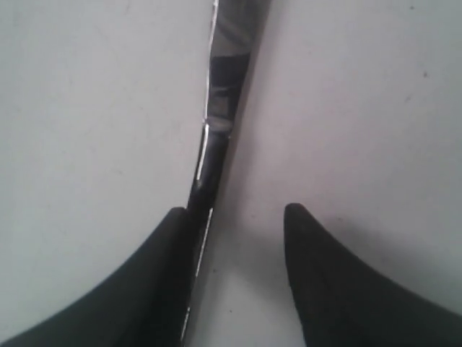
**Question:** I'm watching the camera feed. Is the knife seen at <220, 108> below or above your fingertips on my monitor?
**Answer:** above

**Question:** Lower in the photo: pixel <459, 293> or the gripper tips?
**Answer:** pixel <459, 293>

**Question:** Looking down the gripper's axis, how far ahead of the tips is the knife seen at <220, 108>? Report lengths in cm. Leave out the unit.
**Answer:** 2.2

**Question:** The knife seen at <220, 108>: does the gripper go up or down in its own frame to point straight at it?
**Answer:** up

